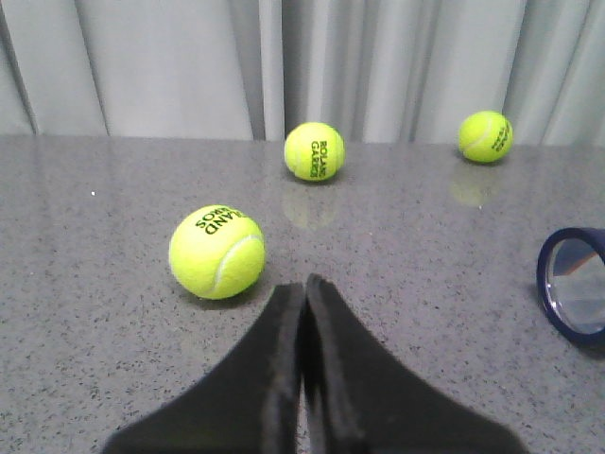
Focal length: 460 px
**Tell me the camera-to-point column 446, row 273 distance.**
38.7 cm

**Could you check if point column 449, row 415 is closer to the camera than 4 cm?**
no

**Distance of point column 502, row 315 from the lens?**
34.3 cm

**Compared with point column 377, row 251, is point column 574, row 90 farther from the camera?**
yes

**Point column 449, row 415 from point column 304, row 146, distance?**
44.7 cm

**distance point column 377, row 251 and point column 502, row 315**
11.4 cm

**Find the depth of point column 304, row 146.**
49.9 cm

